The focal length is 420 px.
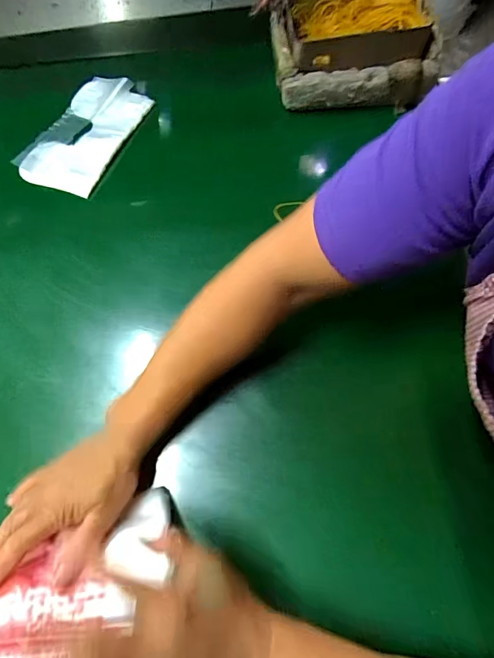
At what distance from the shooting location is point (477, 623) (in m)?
0.345

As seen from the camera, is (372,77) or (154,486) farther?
(372,77)

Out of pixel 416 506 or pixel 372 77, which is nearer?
pixel 416 506

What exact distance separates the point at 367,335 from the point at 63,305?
339 millimetres

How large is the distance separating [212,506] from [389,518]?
16.1 cm

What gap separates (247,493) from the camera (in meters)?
0.402

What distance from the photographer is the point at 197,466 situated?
0.403 m

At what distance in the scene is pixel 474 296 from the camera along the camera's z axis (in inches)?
12.55

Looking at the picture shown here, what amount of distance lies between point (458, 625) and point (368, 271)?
28.5cm

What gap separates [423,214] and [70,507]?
13.69 inches

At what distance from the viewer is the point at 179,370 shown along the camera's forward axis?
1.179ft

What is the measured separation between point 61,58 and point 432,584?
783mm

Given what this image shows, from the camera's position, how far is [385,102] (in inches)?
20.64

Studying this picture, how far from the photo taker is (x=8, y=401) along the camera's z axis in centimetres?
43.2

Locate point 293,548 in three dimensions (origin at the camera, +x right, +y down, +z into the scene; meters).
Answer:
(0.041, 0.194, 0.386)

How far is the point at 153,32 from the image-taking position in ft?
1.848

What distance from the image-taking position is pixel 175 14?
1.788ft

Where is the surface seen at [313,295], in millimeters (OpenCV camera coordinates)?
(56, -29, 354)

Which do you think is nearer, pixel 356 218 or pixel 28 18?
pixel 356 218

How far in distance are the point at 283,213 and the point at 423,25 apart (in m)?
0.273

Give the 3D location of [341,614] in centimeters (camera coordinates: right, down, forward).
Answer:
(7.7, 23.3, 36.0)

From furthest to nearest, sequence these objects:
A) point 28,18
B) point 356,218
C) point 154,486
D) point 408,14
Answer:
point 28,18, point 408,14, point 154,486, point 356,218

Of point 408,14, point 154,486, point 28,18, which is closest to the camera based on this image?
point 154,486
